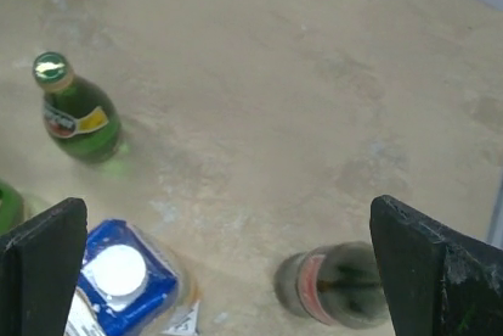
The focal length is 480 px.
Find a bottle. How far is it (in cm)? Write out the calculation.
Pixel: (82, 119)
Edges: (48, 131), (95, 85)
Size in the image = sqrt((95 - 48)**2 + (131 - 85)**2) = 66 px
Actual size ~ 5.9 cm
Depth = focal length * actual size / size in the image = 480 * 5.9 / 66 = 42.9 cm
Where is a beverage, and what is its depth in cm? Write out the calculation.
Pixel: (327, 284)
Edges: (318, 249), (337, 323)
Size in the image = sqrt((337 - 318)**2 + (323 - 249)**2) = 76 px
Actual size ~ 5.6 cm
Depth = focal length * actual size / size in the image = 480 * 5.6 / 76 = 35.4 cm
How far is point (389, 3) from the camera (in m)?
0.61
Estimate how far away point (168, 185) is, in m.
0.53
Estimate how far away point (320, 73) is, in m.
0.58
